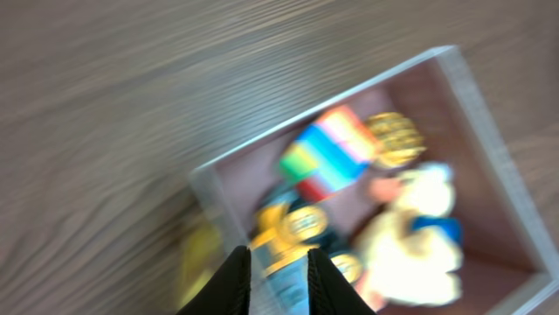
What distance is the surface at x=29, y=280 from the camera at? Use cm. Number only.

22.4

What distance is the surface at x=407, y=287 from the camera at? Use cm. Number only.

22.2

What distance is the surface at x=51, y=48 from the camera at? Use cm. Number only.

23.9

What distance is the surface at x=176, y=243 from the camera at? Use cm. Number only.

24.5

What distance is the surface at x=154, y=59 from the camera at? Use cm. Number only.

25.4

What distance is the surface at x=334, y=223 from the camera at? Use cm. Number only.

26.9

